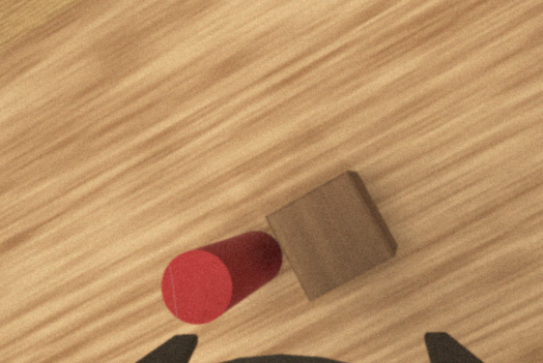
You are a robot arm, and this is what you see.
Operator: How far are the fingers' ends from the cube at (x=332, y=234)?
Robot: 9.1 centimetres.
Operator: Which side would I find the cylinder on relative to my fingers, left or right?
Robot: Left.
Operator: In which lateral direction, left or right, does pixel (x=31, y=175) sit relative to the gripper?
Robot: Left.
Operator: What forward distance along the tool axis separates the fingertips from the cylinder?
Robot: 5.5 centimetres.
